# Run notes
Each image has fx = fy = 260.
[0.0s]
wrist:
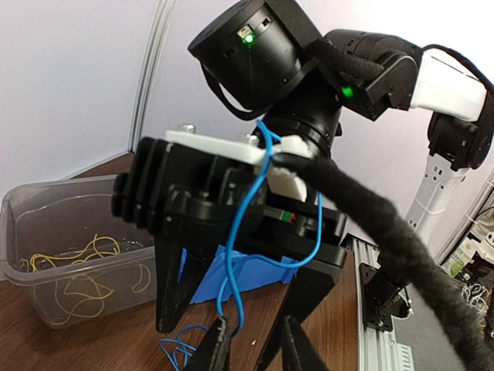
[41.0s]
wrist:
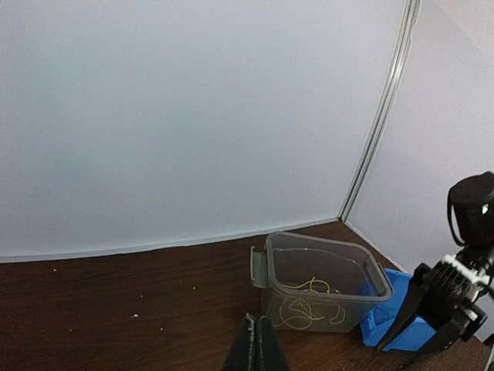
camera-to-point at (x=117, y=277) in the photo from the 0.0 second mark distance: 26.0 centimeters
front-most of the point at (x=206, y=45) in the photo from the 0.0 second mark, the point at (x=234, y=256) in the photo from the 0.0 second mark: the point at (x=206, y=45) in the photo from the 0.0 second mark
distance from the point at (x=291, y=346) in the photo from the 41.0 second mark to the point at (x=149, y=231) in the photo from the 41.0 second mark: 40.6 centimeters
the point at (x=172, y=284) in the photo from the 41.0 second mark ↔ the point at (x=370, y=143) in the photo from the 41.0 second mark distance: 76.8 centimeters
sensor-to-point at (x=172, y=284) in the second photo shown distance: 49.8 centimeters
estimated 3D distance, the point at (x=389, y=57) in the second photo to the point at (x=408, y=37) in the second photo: 11.2 centimeters
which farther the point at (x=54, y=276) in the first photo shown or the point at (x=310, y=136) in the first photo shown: the point at (x=54, y=276) in the first photo shown
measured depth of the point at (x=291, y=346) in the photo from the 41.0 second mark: 42.6 centimeters
